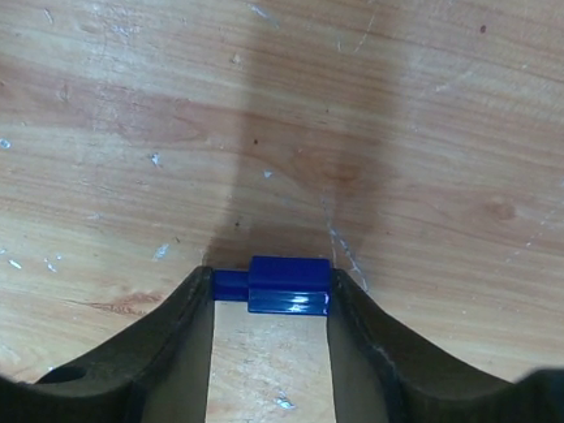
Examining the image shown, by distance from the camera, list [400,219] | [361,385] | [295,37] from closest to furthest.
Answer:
[361,385] → [295,37] → [400,219]

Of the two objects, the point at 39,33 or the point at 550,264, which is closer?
the point at 39,33

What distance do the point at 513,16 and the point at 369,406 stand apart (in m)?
0.089

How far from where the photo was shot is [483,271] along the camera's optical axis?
148 mm

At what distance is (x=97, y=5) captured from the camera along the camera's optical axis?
0.369ft

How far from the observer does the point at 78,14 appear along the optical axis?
11.4 cm

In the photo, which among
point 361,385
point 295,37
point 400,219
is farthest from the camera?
point 400,219

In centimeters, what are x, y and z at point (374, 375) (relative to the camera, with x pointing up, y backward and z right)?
(-2.5, -7.8, 1.4)

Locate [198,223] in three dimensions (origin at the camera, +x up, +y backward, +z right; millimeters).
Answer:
(-3, -142, -23)

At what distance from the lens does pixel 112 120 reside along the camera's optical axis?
12.6 centimetres

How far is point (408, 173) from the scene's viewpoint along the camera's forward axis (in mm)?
133

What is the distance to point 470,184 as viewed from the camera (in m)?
0.134

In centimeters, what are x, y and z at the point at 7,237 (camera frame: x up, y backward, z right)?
(-0.8, -14.6, -8.0)

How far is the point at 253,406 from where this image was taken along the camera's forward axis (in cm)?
18.2

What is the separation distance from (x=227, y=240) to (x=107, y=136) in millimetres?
43

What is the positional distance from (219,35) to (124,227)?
6.1 centimetres

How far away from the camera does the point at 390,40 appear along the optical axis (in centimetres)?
11.5

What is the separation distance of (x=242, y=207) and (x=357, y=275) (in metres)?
0.040

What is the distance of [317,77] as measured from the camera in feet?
0.394

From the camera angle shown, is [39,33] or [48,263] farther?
[48,263]

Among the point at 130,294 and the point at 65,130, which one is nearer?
the point at 65,130

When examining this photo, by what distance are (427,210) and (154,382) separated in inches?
3.61

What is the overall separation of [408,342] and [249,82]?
6.9 cm
